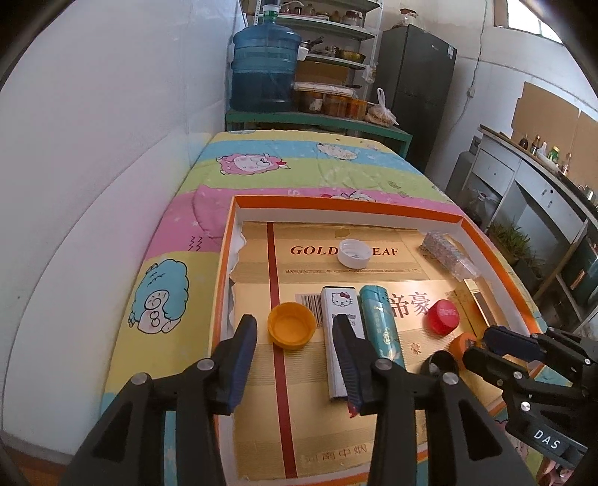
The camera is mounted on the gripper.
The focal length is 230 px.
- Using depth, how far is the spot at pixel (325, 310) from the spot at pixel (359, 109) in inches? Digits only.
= 40.1
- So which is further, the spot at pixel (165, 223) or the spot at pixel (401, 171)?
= spot at pixel (401, 171)
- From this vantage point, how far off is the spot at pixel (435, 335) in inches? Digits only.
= 6.1
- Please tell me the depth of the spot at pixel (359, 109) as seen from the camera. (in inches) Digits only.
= 32.8
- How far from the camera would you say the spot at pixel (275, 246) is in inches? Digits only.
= 8.3
